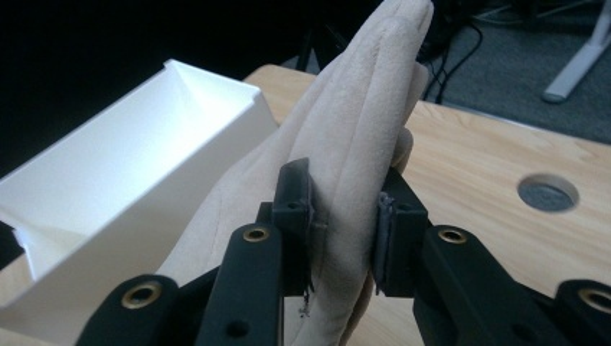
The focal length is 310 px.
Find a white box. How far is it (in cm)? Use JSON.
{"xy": [100, 201], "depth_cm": 44.0}
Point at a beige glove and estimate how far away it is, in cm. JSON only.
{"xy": [342, 130], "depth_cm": 9.0}
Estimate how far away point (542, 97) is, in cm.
119.1
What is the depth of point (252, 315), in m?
0.049
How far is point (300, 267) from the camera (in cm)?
7.7
